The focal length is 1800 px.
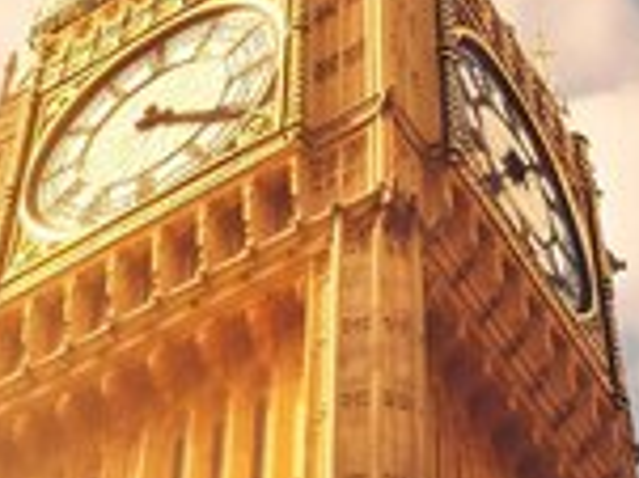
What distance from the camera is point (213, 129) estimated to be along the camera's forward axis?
33.1 metres

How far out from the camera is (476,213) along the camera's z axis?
31.8 metres

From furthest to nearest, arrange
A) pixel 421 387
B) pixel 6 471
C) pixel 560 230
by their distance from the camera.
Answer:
pixel 560 230 > pixel 6 471 > pixel 421 387

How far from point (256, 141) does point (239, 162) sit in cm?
55

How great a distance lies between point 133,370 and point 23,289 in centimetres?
367

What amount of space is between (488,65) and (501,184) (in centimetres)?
399

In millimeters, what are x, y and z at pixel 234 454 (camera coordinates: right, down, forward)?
(-1306, 3347, 27911)

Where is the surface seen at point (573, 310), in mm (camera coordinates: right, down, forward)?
(4838, 1378, 35210)

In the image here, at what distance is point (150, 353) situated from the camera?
29.7 meters

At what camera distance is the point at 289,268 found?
95.3 ft

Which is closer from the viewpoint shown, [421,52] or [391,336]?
[391,336]

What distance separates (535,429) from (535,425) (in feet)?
0.24

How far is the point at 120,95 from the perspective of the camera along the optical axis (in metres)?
36.5

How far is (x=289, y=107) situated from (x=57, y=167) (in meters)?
6.52

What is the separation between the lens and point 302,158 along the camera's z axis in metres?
30.4

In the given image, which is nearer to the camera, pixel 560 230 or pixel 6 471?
pixel 6 471

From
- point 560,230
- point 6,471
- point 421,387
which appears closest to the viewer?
point 421,387

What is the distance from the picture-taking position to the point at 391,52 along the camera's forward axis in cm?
3235

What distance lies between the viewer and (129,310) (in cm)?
3055

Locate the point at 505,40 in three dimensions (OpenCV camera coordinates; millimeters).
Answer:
(4070, -4375, 40198)

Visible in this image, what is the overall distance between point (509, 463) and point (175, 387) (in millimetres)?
6141

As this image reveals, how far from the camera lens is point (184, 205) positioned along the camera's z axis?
3119 cm

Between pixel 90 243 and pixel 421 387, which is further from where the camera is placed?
pixel 90 243
